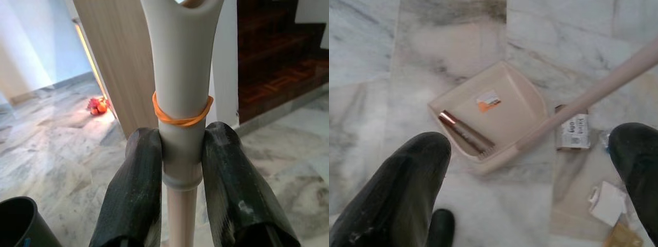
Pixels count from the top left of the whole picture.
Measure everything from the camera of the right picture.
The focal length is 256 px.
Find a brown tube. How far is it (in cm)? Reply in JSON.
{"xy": [466, 132], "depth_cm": 68.6}
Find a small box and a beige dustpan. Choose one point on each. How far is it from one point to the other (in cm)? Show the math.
Small box: pixel (571, 130), depth: about 73.5 cm
Beige dustpan: pixel (494, 114), depth: about 73.7 cm
Offset across the image: about 22.7 cm
Depth offset = 73.7 - 73.5 = 0.2 cm
Total distance = sqrt(offset across the image^2 + depth offset^2) = sqrt(22.7^2 + 0.2^2) = 22.7 cm
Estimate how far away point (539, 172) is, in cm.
74.0
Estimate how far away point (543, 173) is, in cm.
74.1
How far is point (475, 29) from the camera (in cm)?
78.1
